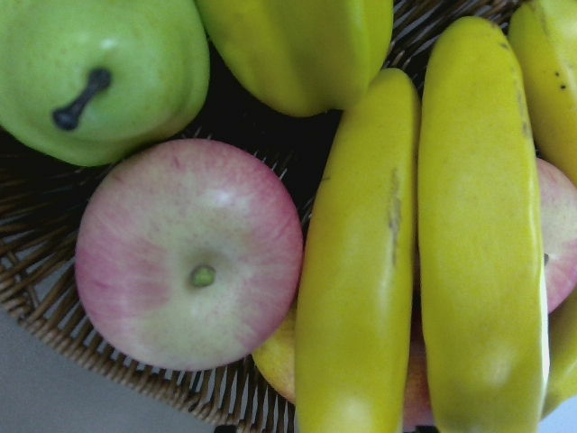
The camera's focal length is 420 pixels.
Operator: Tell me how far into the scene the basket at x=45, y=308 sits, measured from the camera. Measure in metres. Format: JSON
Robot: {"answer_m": 0.155}
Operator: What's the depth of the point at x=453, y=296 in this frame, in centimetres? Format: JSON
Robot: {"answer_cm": 13.3}
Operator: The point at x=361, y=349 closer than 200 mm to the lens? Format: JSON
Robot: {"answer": true}
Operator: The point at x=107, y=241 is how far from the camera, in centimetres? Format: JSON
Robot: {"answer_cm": 12.4}
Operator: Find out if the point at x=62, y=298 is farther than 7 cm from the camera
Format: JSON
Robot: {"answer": true}
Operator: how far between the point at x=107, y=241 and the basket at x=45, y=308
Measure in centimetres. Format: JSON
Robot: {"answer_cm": 5.5}
